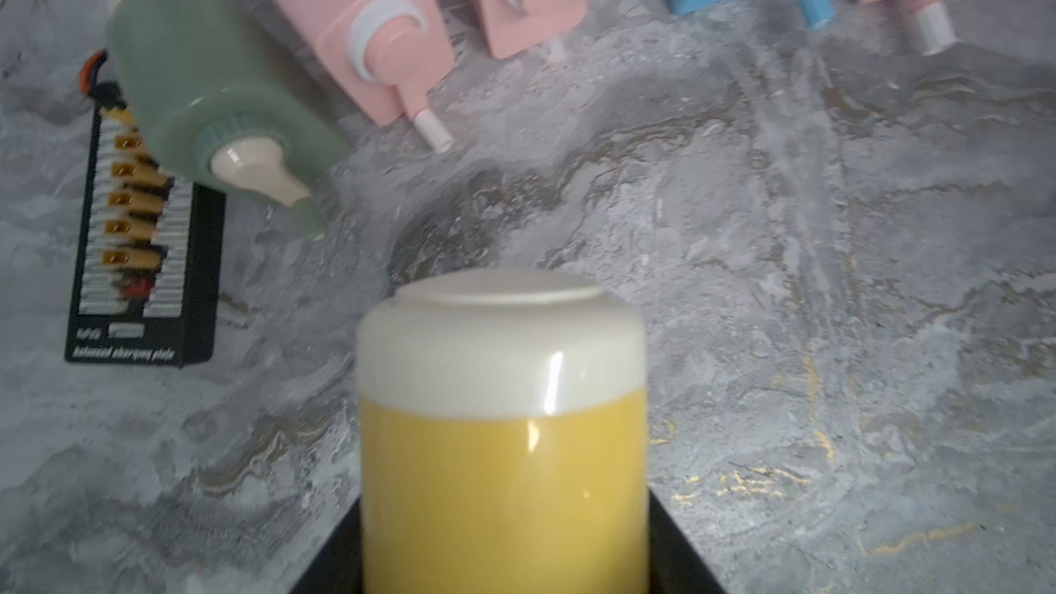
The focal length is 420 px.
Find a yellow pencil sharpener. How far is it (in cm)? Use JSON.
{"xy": [503, 455], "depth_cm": 5.9}
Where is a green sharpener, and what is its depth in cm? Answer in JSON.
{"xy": [212, 93], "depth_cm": 15.3}
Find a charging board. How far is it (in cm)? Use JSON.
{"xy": [141, 242], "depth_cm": 22.1}
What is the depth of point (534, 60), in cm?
22.9
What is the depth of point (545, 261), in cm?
21.7
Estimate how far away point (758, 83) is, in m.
0.216
